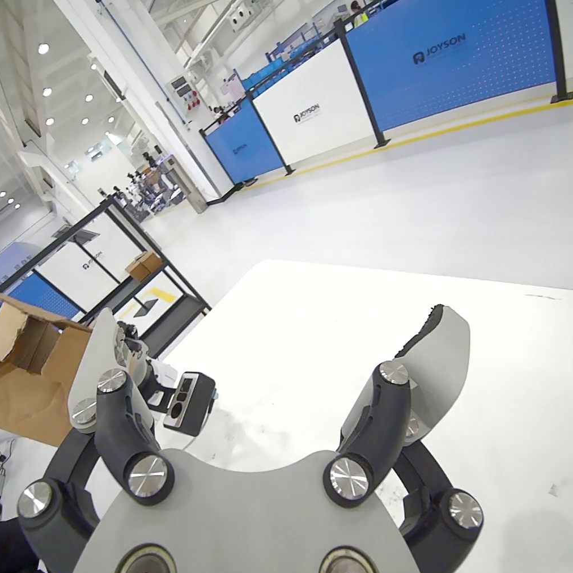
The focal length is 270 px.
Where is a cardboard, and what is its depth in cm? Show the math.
Location: (145, 262)
Opposite edges: (132, 276), (156, 255)
Apparent span = √((156 − 132)² + (276 − 255)²) = 32 px
Physical span ≈ 17.4 cm
Distance = focal length × physical span ÷ apparent span = 270 × 17.4 ÷ 32 = 146.8 cm
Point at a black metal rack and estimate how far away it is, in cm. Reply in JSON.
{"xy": [166, 329], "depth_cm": 167.4}
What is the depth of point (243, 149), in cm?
406.8
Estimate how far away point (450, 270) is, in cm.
127.0
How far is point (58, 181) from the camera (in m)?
4.52
